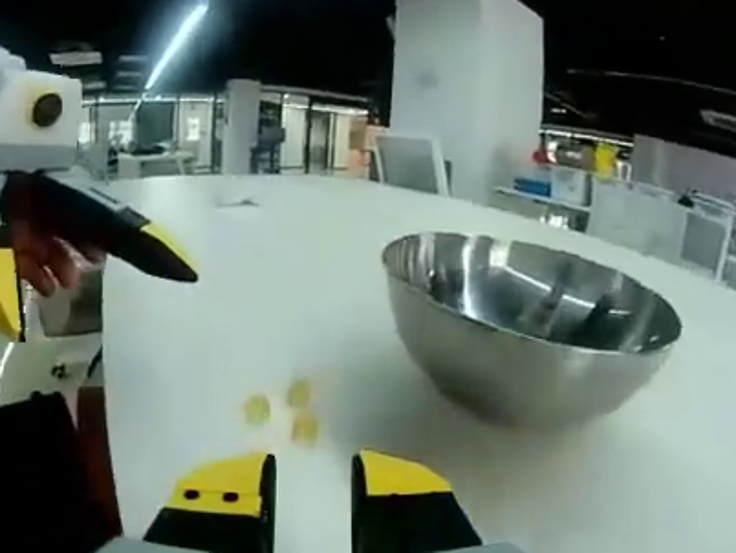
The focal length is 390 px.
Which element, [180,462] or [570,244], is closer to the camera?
[180,462]

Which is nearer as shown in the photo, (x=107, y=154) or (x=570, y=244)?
(x=570, y=244)

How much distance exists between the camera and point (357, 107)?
242.73 inches

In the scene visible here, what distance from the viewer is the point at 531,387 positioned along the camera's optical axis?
149 mm

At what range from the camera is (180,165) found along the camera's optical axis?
5.015 m

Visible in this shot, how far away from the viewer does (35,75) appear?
5.32 inches

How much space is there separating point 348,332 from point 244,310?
0.098m

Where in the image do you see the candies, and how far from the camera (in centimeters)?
(306, 427), 20.1 centimeters

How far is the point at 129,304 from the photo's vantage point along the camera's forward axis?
0.308 metres

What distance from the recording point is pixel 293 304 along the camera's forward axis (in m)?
0.358

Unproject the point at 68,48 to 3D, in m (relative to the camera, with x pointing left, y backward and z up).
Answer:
(4.330, -3.702, 3.477)

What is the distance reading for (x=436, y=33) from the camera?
288.3 centimetres

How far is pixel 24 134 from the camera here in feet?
0.457

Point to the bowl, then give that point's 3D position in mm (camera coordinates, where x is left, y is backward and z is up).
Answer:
(530, 325), at (-116, -258, -34)

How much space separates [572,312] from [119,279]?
0.432m

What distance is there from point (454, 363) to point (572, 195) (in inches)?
103.22

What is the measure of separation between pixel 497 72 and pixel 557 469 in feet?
10.758

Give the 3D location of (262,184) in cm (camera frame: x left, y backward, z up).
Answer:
(37.5, -133.0, 33.6)

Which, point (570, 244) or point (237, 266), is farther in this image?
point (570, 244)
